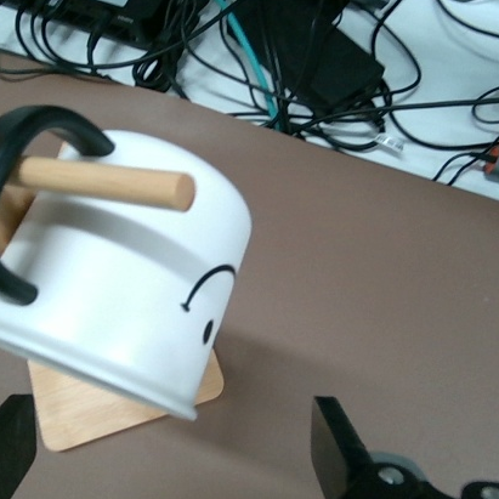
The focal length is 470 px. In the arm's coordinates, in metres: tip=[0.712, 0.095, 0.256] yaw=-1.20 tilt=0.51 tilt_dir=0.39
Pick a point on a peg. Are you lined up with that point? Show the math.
Peg: pixel (101, 182)
Going straight down, the gripper lands at: (173, 422)
Error right in the image ≈ -0.013 m
Error up in the image ≈ 0.053 m
Image right, in the arm's axes = (cos(yaw), sin(yaw)) = (cos(-1.20), sin(-1.20)) = (0.362, -0.932)
Image up, in the arm's axes = (-sin(yaw), cos(yaw)) = (0.932, 0.362)
Move = error right × image right + error up × image up = -0.013 × (0.362, -0.932) + 0.053 × (0.932, 0.362) = (0.045, 0.031) m
Goal = tip + move = (0.712, 0.095) + (0.045, 0.031) = (0.757, 0.126) m
Distance to move = √(0.045² + 0.031²) = 0.055 m
Lined up (within 0.02 m)? 0.055 ≥ 0.02, so no
